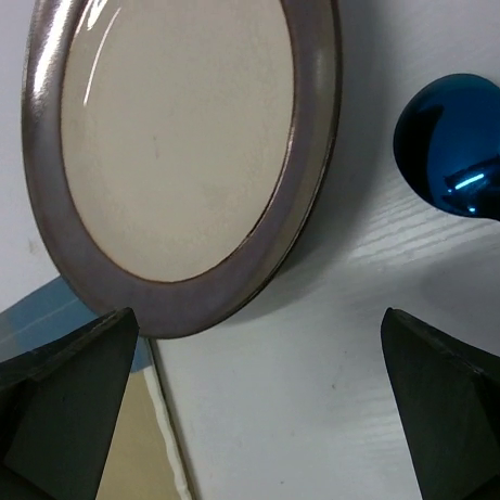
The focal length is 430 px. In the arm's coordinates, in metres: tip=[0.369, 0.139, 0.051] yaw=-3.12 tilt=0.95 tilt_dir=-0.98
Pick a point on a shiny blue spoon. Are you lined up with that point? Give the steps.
Shiny blue spoon: pixel (466, 142)
Spot straight below the gripper: (324, 296)
Error right in the image ~ 0.057 m
Error up in the image ~ 0.059 m
Image right, in the arm's axes = (cos(yaw), sin(yaw)) = (cos(-3.12), sin(-3.12)) = (-1.000, -0.022)
Image up, in the arm's axes = (-sin(yaw), cos(yaw)) = (0.022, -1.000)
Move = error right * image right + error up * image up = 0.057 * (-1.000, -0.022) + 0.059 * (0.022, -1.000) = (-0.056, -0.060) m
Target = tip + move = (0.369, 0.139) + (-0.056, -0.060) = (0.313, 0.079) m
Length of the move = sqrt((-0.056)**2 + (-0.060)**2) = 0.082 m
Lined up (within 0.02 m)? 0.082 >= 0.02, so no
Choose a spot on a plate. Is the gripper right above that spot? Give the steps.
Plate: pixel (179, 142)
Spot straight below the gripper: (324, 296)
Error right in the image ~ -0.088 m
Error up in the image ~ 0.075 m
Image right, in the arm's axes = (cos(yaw), sin(yaw)) = (cos(-3.12), sin(-3.12)) = (-1.000, -0.022)
Image up, in the arm's axes = (-sin(yaw), cos(yaw)) = (0.022, -1.000)
Move = error right * image right + error up * image up = -0.088 * (-1.000, -0.022) + 0.075 * (0.022, -1.000) = (0.090, -0.073) m
Target = tip + move = (0.369, 0.139) + (0.090, -0.073) = (0.459, 0.066) m
Length of the move = sqrt(0.090**2 + (-0.073)**2) = 0.116 m
Lined up (within 0.02 m)? 0.116 >= 0.02, so no
